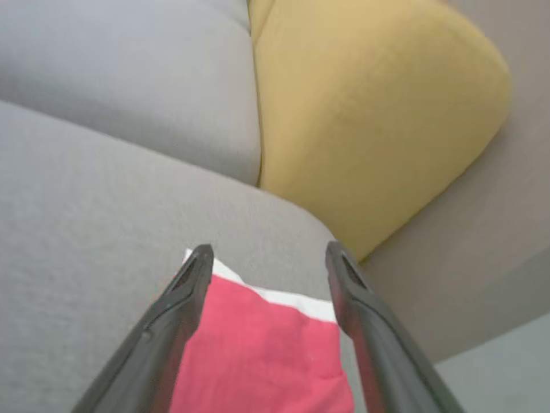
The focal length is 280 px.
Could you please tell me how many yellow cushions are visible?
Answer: There is one yellow cushion.
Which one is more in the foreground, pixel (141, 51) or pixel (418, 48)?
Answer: pixel (418, 48)
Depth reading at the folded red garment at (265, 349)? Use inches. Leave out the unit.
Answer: 7.9
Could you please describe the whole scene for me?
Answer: A red piece of fabric with a white edge lies on a grey upholstered seat, between the two dark fingers of a gripper. A yellow cushion rests towards the upper right, next to a grey cushion or backrest.
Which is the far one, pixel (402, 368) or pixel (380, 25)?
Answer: pixel (380, 25)
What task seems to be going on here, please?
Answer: Apparently picking up or placing a red cloth
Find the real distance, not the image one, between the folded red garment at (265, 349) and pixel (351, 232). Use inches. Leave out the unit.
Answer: 17.3
